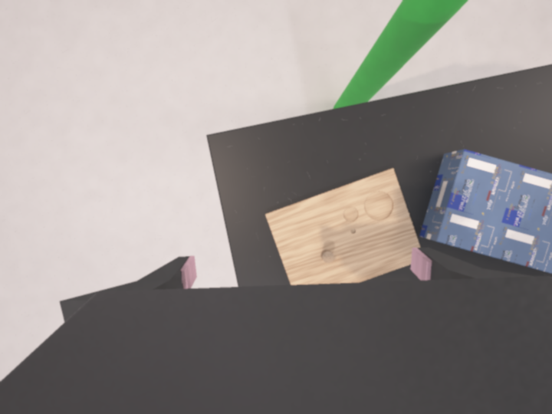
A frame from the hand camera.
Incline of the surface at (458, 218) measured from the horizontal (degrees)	0°
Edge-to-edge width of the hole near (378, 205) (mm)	38 mm
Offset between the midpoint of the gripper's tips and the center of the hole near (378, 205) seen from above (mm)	120 mm
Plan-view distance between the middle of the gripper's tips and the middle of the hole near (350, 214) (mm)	83 mm
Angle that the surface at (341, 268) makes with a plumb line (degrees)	90°
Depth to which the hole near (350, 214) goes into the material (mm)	4 mm
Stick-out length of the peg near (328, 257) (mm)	13 mm
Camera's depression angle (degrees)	87°
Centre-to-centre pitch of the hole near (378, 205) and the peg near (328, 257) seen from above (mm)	93 mm
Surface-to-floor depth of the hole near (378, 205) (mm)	4 mm
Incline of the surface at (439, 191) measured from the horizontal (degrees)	90°
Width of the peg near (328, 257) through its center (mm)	15 mm
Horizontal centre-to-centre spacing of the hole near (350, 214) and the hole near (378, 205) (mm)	38 mm
